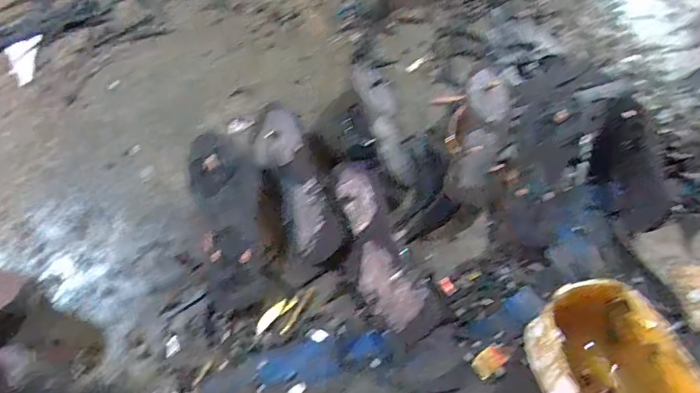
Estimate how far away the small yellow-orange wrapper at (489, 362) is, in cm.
57.2
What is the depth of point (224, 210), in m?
0.628
